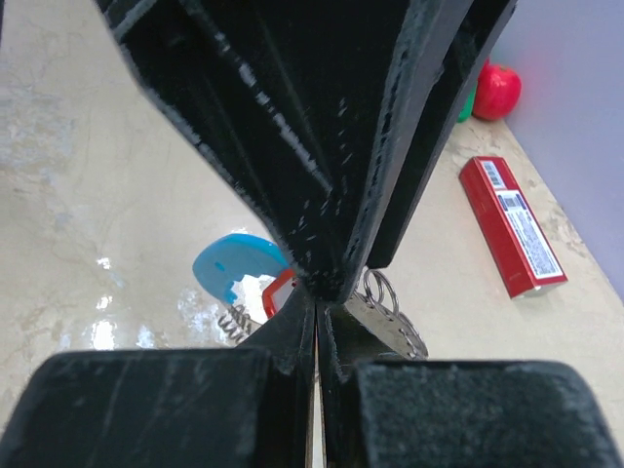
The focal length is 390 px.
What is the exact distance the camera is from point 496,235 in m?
0.473

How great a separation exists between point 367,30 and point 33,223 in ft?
1.468

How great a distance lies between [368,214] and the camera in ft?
0.277

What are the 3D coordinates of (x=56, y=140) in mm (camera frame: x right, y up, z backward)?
(-309, 116, -444)

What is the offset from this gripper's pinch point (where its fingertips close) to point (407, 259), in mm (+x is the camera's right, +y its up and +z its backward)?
(105, -6, -307)

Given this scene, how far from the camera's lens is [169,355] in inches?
1.35

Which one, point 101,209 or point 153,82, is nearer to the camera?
point 153,82

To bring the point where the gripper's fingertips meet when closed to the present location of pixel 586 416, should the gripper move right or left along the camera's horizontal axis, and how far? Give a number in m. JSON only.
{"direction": "right", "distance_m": 0.023}

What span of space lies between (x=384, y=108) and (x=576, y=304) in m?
0.518

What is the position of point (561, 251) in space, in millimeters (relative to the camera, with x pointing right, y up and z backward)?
(323, -15, -509)

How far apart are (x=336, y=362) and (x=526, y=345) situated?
0.438 meters

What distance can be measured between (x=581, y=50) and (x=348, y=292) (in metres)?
0.573

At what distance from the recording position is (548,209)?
0.541 metres

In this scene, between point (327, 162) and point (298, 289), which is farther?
point (298, 289)

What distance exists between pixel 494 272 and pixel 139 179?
1.438 feet

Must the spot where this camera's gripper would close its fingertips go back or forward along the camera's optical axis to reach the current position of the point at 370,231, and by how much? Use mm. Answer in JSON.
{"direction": "back", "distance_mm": 61}

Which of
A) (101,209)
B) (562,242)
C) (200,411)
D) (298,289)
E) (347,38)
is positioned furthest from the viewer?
(562,242)

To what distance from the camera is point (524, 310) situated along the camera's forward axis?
1.486 feet

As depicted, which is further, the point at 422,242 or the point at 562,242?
the point at 562,242

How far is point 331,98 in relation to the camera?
72 millimetres

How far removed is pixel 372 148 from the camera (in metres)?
0.074

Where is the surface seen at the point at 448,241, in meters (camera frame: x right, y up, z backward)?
(0.162, -0.002, -0.481)

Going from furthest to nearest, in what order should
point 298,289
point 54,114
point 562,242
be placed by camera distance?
point 562,242
point 54,114
point 298,289

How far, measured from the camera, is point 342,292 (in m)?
0.105

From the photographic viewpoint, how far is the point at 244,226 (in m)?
0.436

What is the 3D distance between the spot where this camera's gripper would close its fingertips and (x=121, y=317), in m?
0.291

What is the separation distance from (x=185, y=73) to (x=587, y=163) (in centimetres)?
57.9
